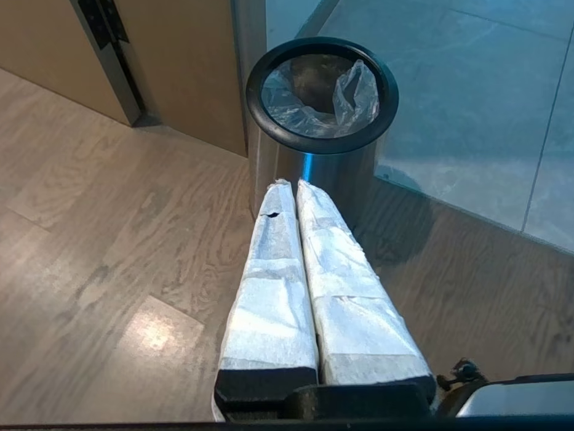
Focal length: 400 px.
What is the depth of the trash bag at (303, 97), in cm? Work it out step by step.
Real size ≈ 15.6 cm
Endpoints: (262, 100), (377, 92)
Size in the image = √((377 - 262)² + (100 - 92)²) = 115 px
Depth = focal length · real size / size in the image = 400 · 15.6 / 115 = 54.3 cm
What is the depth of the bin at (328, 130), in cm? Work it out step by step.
Real size ≈ 16.7 cm
Endpoints: (253, 121), (380, 137)
Size in the image = √((380 - 253)² + (137 - 121)²) = 128 px
Depth = focal length · real size / size in the image = 400 · 16.7 / 128 = 52.2 cm
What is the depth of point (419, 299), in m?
0.731
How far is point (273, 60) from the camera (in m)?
0.573
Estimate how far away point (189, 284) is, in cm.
75.6
